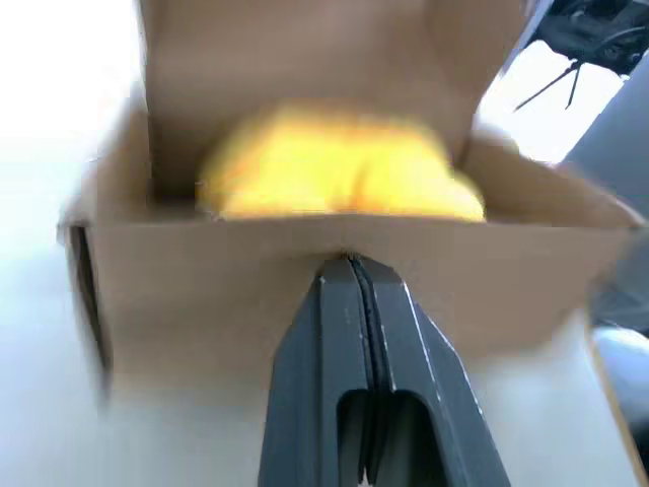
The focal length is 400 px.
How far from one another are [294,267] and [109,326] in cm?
4.9

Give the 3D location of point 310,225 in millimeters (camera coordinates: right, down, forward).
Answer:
(-3, -4, 94)

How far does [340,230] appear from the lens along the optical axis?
97 millimetres

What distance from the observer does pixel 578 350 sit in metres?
0.18

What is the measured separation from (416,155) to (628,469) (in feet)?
0.49

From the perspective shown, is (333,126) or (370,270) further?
(333,126)

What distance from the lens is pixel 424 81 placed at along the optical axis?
0.625 ft

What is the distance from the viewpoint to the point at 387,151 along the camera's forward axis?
0.15 metres

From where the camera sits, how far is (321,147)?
14.9 cm

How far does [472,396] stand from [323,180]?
0.290 feet

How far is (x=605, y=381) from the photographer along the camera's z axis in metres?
0.18

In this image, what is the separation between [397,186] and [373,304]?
0.255ft

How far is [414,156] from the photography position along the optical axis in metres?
0.15

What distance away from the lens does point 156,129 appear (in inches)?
6.39

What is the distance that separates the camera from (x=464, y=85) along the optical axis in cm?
19.3

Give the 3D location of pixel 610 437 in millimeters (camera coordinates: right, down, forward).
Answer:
(119, 80, 162)

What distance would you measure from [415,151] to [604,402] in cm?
13.7

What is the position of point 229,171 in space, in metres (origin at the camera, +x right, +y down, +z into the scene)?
(-0.033, -0.026, 0.140)
